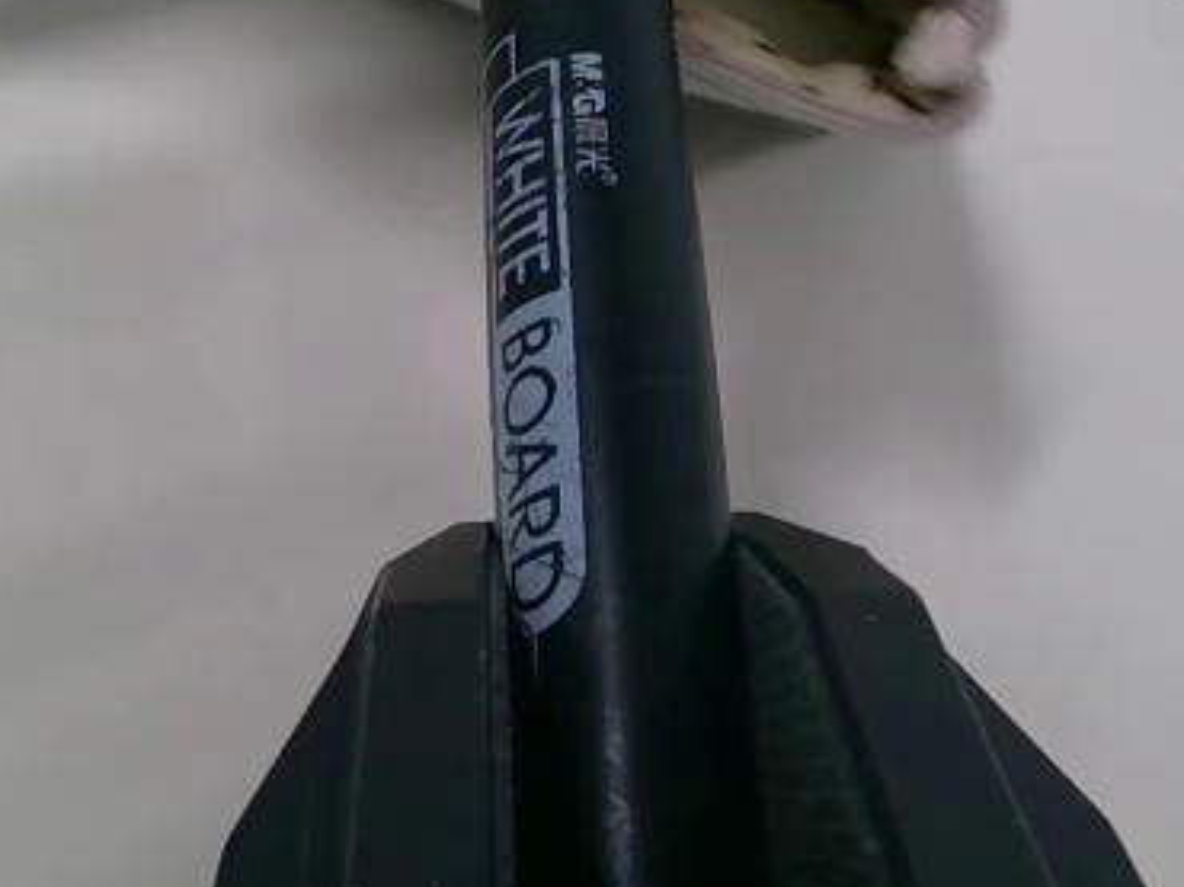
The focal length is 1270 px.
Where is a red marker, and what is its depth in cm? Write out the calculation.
Location: (590, 337)
Edges: (490, 390), (714, 377)
Size in pixels = sqrt((714 - 490)**2 + (390 - 377)**2) = 224 px
True size ~ 1.7 cm
Distance = focal length * true size / size in pixels = 1270 * 1.7 / 224 = 9.6 cm
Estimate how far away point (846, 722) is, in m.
0.067
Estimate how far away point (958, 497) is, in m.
0.174
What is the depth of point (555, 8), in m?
0.109
